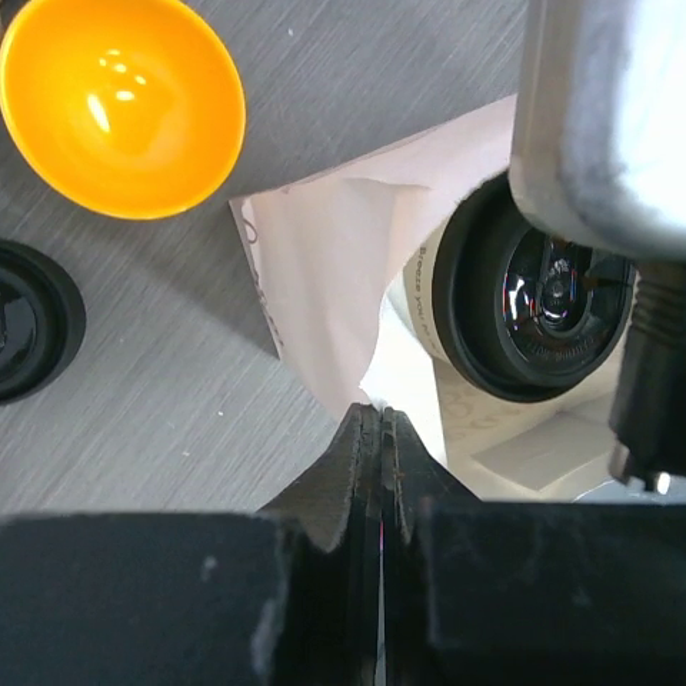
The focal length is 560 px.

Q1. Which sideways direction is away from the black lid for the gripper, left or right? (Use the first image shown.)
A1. Right

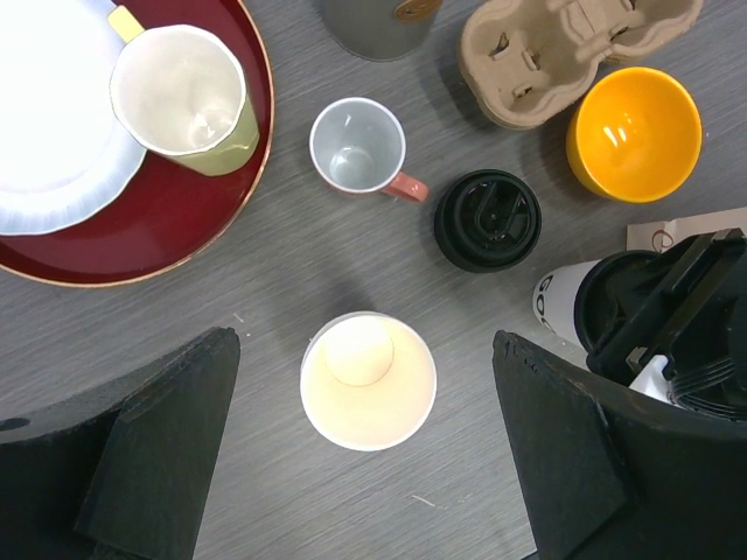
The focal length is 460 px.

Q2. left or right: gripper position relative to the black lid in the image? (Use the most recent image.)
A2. Left

